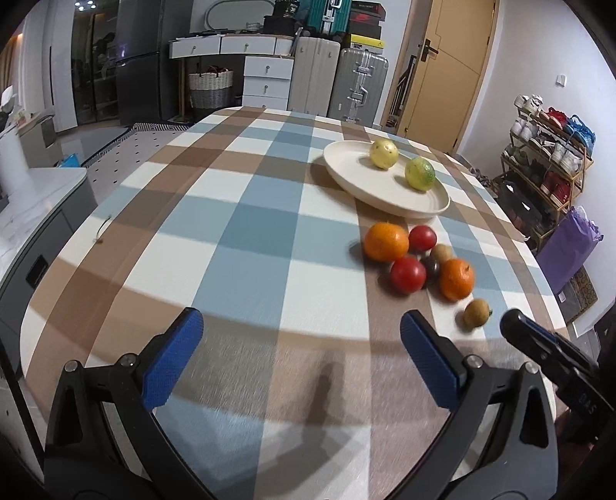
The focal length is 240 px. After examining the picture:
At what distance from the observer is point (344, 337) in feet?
0.52

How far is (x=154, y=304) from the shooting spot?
147mm

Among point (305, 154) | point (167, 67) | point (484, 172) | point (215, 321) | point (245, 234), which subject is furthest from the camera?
point (484, 172)

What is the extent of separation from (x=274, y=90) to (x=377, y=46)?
0.87 meters

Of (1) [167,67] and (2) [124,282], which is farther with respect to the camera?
(1) [167,67]

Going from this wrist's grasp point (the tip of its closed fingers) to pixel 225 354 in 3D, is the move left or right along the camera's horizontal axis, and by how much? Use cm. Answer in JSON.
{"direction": "left", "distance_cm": 4.8}

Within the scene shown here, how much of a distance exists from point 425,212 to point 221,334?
0.805 feet

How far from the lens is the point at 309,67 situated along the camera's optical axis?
4.381 feet

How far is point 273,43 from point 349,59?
0.55m

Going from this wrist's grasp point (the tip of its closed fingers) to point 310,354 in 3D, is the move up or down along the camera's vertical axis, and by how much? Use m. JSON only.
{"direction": "down", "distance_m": 0.041}

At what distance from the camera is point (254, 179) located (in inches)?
11.26

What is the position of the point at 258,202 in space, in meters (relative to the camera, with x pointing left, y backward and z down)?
(0.046, -0.252, -0.042)

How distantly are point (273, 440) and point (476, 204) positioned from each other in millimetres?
495

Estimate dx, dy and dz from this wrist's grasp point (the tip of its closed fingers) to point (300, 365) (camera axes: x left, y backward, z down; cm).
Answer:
(0.0, -0.8, 4.6)

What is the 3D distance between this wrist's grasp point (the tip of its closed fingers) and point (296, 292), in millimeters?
49

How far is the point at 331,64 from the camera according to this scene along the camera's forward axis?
1.30m

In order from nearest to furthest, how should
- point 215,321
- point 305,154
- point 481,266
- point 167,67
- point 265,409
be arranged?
1. point 265,409
2. point 215,321
3. point 481,266
4. point 305,154
5. point 167,67

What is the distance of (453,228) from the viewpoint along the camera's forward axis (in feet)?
0.94

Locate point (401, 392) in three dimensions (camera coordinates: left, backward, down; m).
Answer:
(-0.070, -0.129, 0.105)

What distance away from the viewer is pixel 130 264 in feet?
0.55

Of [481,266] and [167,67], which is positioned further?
[167,67]

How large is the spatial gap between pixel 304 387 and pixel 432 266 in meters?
0.15

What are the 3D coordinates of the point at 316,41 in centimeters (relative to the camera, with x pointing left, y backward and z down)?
(-10.5, -118.5, -136.4)

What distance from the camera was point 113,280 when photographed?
0.494ft

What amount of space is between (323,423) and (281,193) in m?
0.23

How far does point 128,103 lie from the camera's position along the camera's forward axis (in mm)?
1412

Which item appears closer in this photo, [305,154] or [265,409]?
[265,409]
